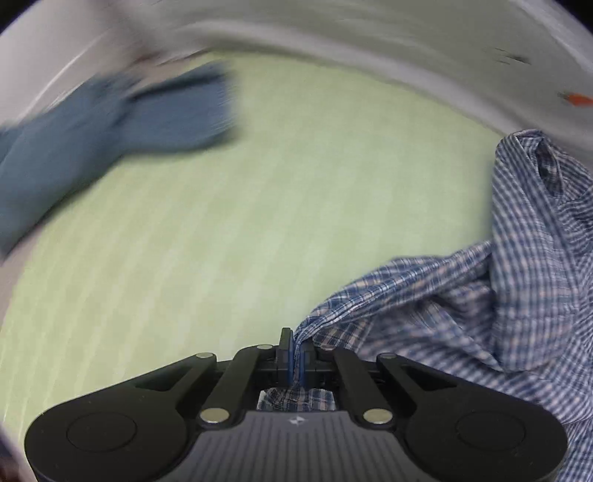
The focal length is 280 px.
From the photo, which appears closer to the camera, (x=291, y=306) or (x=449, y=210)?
(x=291, y=306)

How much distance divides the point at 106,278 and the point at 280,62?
38.4 cm

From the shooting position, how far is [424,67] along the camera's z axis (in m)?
0.291

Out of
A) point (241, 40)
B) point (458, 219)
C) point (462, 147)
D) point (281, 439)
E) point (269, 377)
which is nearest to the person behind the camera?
point (281, 439)

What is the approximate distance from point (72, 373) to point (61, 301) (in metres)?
0.074

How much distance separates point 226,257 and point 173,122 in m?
0.203

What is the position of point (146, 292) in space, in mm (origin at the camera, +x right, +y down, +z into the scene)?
(-122, 20, 201)

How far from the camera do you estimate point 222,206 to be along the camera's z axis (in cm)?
23.2

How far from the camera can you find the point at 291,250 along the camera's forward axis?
0.215 metres

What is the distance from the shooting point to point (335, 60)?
332 mm

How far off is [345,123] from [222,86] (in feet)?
0.574

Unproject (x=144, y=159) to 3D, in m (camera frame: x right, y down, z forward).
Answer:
(-0.171, -0.122, 0.259)

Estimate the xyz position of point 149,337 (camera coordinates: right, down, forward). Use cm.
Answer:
(-11.4, 5.5, 18.7)

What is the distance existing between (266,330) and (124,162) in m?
0.255

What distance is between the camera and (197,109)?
0.926 feet

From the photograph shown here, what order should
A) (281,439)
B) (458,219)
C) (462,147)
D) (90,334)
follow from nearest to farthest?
1. (281,439)
2. (90,334)
3. (458,219)
4. (462,147)

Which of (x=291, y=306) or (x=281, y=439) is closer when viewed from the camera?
(x=281, y=439)

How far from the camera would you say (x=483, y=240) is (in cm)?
22.0

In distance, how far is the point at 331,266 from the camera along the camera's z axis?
21.0 cm

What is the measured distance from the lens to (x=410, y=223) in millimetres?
226

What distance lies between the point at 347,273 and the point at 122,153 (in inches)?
11.33

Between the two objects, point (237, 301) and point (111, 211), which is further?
point (111, 211)

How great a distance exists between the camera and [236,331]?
191 millimetres
